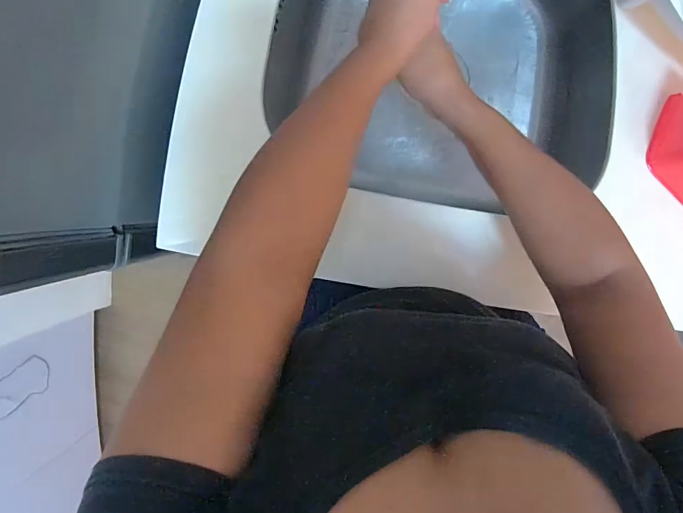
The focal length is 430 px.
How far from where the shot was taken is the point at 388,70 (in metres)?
0.317

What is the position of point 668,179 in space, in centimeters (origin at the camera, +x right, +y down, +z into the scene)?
(36.6, -8.3, 37.3)

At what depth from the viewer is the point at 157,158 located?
42.6 cm

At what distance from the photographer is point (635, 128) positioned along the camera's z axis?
0.376m

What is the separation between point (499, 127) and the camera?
0.331 metres

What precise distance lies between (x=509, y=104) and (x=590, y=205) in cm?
34.6

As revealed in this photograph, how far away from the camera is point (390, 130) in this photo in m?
0.619

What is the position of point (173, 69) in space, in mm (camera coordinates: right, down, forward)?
(-184, -202, 411)

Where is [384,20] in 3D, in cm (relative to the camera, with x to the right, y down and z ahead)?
(3.4, -19.1, 31.0)

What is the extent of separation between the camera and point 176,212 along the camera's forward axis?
0.431m

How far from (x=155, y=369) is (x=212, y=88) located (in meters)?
0.311

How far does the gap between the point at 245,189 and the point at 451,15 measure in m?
0.497

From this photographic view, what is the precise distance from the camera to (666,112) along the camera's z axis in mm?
365

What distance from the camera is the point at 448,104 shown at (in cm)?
34.7

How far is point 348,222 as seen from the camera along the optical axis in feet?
1.423
